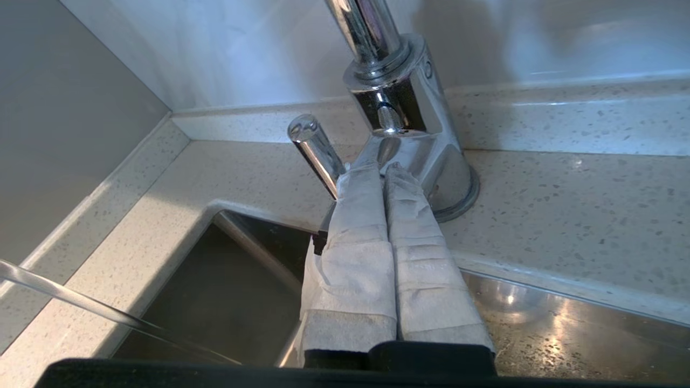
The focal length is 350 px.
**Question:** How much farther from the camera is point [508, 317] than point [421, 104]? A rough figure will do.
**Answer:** Point [508, 317] sits 76 mm further back.

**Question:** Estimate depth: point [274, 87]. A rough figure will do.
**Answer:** That's 341 mm.

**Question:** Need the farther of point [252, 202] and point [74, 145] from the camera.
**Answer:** Point [74, 145] is more distant.

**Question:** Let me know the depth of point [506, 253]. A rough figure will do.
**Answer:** Roughly 211 mm from the viewpoint.

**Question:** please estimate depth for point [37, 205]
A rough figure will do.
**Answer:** Close to 409 mm.

